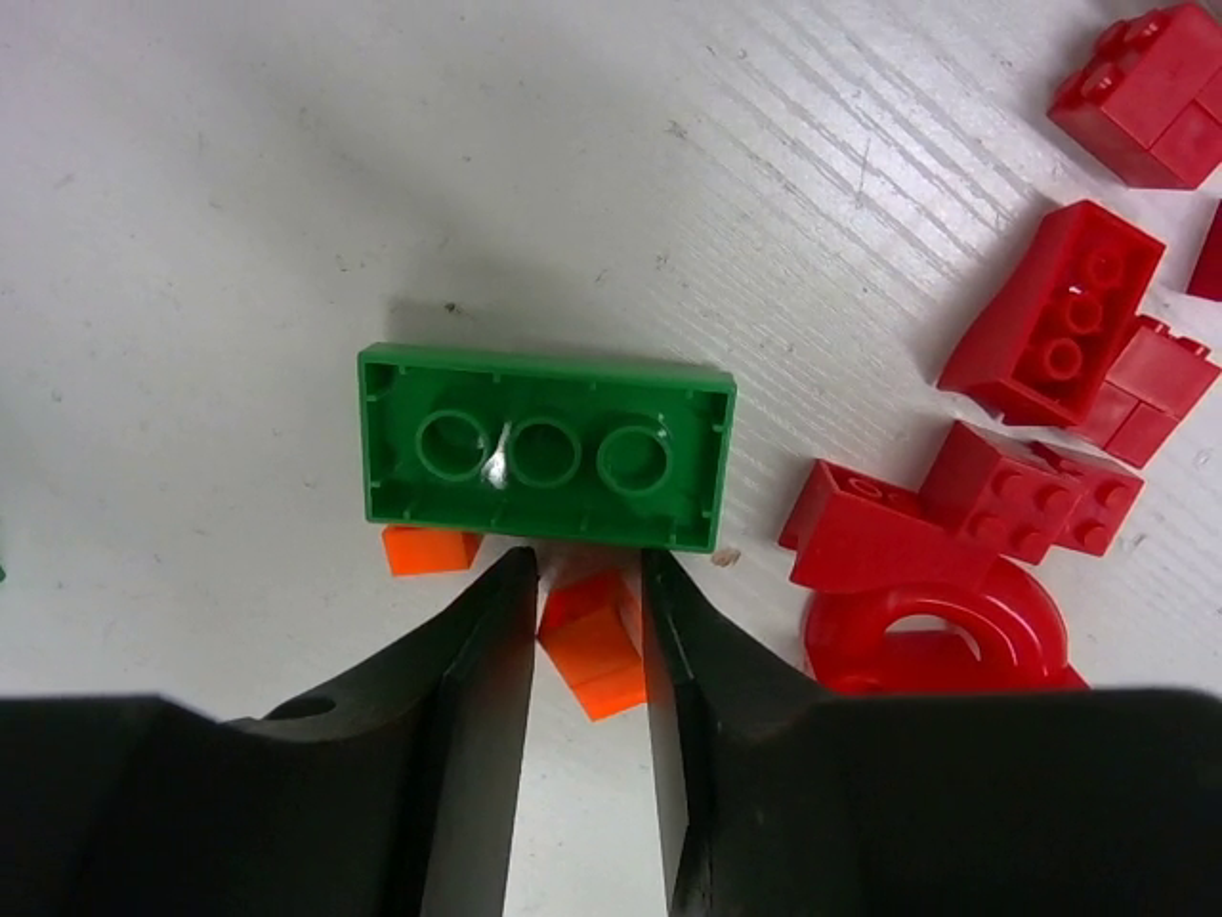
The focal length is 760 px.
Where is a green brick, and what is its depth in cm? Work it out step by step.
Pixel: (537, 447)
Edges: (363, 432), (725, 461)
Apparent size = sqrt((725 - 363)^2 + (461 - 432)^2) = 363 px
True size ≈ 6.3 cm
Depth = focal length * true size / apparent size = 760 * 6.3 / 363 = 13.2 cm
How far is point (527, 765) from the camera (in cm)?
17.4
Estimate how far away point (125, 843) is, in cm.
3.4
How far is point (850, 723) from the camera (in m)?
0.04
